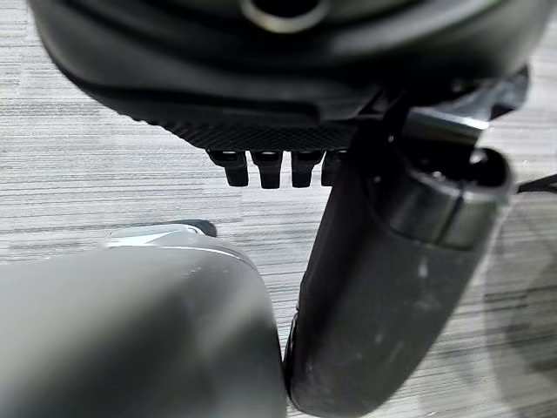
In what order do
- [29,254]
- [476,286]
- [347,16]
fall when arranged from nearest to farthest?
[347,16], [29,254], [476,286]

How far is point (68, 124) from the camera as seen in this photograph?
0.583m

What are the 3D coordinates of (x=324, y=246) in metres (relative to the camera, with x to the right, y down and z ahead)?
(0.008, 0.006, 0.061)

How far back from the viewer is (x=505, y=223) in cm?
75.9

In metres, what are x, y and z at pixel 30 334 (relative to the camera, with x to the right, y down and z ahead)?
(-0.090, 0.039, 0.091)

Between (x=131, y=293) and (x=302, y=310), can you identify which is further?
(x=131, y=293)

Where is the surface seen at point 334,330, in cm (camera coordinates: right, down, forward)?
(1.0, 2.6, 6.2)

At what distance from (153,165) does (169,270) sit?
0.552 metres

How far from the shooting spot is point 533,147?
81.5 centimetres

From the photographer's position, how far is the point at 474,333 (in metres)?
0.710

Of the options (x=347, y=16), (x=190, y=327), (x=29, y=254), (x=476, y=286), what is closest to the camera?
(x=347, y=16)

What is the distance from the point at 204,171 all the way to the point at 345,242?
2.029ft

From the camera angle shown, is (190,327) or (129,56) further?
(190,327)

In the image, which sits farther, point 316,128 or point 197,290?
point 197,290

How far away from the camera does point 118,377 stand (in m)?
0.081

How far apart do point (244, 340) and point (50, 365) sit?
0.196 ft

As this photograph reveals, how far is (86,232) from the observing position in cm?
56.5

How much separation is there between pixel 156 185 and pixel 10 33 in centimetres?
49.2

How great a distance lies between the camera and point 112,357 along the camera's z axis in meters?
0.087

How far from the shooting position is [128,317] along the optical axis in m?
0.104

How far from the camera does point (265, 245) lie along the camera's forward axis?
0.624 metres

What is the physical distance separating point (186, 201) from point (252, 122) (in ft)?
1.933

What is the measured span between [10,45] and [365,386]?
0.944 meters
